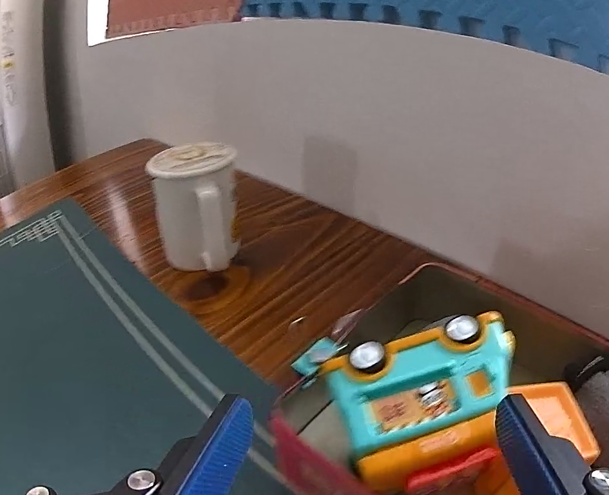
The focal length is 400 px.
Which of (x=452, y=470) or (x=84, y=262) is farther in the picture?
(x=84, y=262)

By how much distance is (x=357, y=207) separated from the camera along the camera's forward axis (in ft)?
1.518

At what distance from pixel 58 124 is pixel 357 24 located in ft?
4.535

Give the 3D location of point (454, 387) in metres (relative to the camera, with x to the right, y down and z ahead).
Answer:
(0.060, 0.057, 0.146)

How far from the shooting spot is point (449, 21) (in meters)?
0.334

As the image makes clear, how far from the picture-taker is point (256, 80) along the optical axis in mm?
508

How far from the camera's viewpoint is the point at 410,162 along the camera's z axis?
1.280 ft

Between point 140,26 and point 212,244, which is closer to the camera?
point 212,244

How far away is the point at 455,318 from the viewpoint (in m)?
0.167

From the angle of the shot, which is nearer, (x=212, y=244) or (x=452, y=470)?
(x=452, y=470)

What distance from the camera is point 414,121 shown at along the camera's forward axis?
0.369m

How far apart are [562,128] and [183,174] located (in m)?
0.320

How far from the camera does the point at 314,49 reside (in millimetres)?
420

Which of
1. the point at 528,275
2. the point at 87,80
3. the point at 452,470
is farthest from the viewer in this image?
the point at 87,80

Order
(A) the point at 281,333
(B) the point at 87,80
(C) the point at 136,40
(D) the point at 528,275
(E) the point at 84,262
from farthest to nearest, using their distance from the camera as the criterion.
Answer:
(B) the point at 87,80 > (C) the point at 136,40 > (E) the point at 84,262 > (D) the point at 528,275 > (A) the point at 281,333

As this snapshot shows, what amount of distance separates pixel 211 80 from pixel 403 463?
59.4 cm

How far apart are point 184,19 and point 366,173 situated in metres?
0.474

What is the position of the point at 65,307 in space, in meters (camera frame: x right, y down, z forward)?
(-0.235, 0.049, 0.331)

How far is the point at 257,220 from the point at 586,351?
0.365m

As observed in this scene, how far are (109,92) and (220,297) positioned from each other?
0.835 m

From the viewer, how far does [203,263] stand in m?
0.372

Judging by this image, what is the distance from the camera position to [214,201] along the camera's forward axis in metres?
0.330

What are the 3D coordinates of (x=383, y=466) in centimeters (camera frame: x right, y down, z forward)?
(2.8, 8.3, 13.1)
